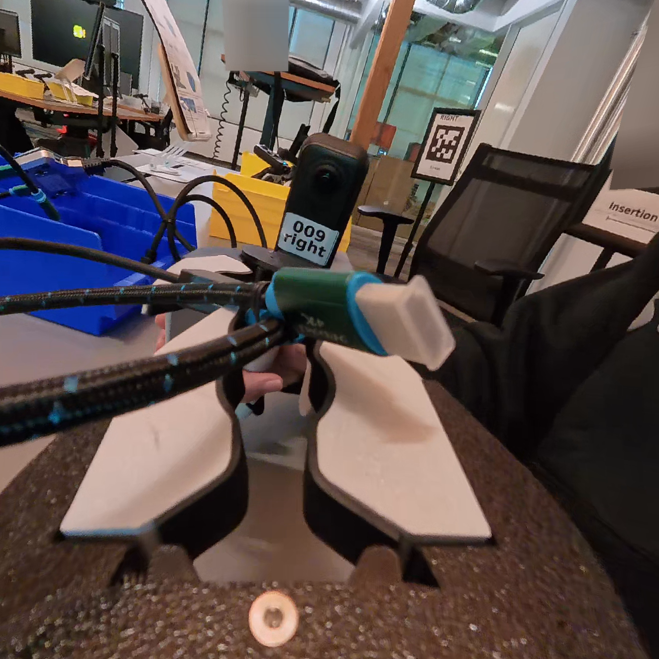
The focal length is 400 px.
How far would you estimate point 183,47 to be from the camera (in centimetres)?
123.3

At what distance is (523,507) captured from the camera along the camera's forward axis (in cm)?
7.0

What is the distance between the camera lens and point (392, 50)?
3.598 metres

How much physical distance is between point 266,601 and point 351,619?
11 millimetres

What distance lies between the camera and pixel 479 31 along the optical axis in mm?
5017

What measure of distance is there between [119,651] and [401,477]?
49 mm

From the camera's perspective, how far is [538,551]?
64 millimetres

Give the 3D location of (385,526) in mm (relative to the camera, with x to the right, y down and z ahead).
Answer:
(8, 31, 64)

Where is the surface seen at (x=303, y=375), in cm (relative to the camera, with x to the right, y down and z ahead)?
(-2.2, 3.3, 28.2)

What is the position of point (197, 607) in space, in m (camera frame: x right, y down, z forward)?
(-0.017, 0.035, 0.047)

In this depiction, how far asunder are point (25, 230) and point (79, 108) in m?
3.408

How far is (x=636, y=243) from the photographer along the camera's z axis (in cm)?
68.9

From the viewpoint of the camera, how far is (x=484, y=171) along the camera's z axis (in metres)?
1.590

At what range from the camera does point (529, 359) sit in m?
0.418

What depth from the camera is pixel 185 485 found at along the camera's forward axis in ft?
0.215

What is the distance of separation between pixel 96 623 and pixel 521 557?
0.059 m
